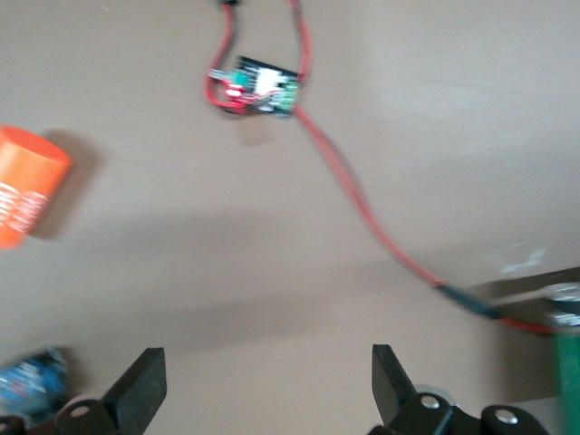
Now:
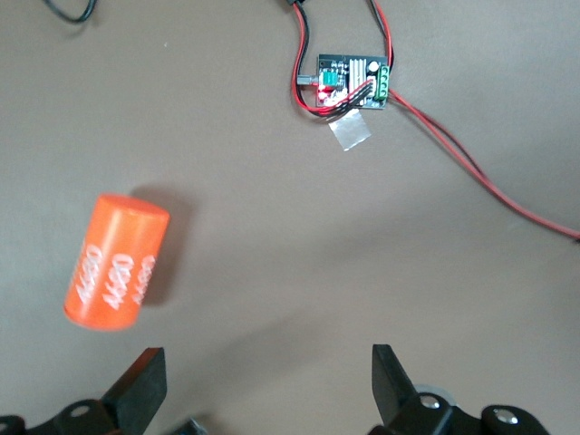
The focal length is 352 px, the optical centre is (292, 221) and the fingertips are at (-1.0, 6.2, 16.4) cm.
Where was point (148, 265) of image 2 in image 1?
[34, 200]
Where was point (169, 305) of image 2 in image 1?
[56, 242]
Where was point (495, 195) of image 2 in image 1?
[370, 224]
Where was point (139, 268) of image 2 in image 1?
[20, 200]
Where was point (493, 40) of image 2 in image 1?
[404, 84]
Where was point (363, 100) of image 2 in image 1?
[269, 106]
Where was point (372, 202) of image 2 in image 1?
[258, 199]
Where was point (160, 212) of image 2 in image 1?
[62, 157]
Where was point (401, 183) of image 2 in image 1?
[287, 189]
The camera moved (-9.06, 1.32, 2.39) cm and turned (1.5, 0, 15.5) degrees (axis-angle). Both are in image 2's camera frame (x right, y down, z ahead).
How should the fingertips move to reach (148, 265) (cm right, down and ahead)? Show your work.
Same point in image 1: (34, 200)
Lens distortion: small
Corrected for the turn = (34, 200) rotated by (-1.5, 0, -15.5) degrees = (39, 279)
Disparity in x = 39 - 148 = -109 px
Pixels from centre = 39 - 292 = -253 px
Depth = (focal length * move right - pixels from centre * move ahead) / disparity = (352 * (-9.06) - (-253) * 2.39) / (-109) = (-3189.12 - (-604.67)) / (-109) = -2584.45 / (-109) = 23.7 cm
Right of the camera = (x - centre x) * depth / focal length = (148 - 292) * 23.7 / 352 = -9.7 cm
Down from the camera = (y - centre y) * depth / focal length = (265 - 221) * 23.7 / 352 = 3.0 cm
From the fingertips = (right, down, depth) - fingertips = (-9.7, 3.0, 23.7) - (-1.0, 6.2, 16.4) = (-8.7, -3.2, 7.3) cm
Between the fingers? no
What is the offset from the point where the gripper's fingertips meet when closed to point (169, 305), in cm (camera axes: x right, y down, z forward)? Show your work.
Same point in image 1: (56, 242)
Lens distortion: small
Corrected for the turn = (56, 242) rotated by (-1.5, 0, -15.5) degrees = (70, 314)
Disparity in x = 70 - 169 = -99 px
Pixels from centre = 70 - 292 = -222 px
Depth = (focal length * move right - pixels from centre * move ahead) / disparity = (352 * (-9.06) - (-222) * 2.39) / (-99) = (-3189.12 - (-530.58)) / (-99) = -2658.54 / (-99) = 26.9 cm
Right of the camera = (x - centre x) * depth / focal length = (169 - 292) * 26.9 / 352 = -9.4 cm
Down from the camera = (y - centre y) * depth / focal length = (305 - 221) * 26.9 / 352 = 6.4 cm
From the fingertips = (right, down, depth) - fingertips = (-9.4, 6.4, 26.9) - (-1.0, 6.2, 16.4) = (-8.4, 0.2, 10.5) cm
Between the fingers? no
